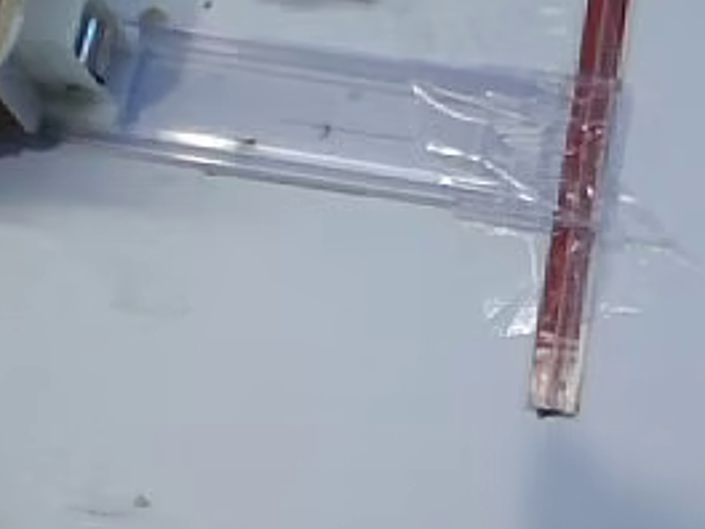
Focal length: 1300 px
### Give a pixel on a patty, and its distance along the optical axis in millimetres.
I don't see a patty.

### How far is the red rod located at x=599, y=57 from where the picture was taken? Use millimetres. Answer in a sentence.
The distance from the camera to the red rod located at x=599, y=57 comes out to 332mm.

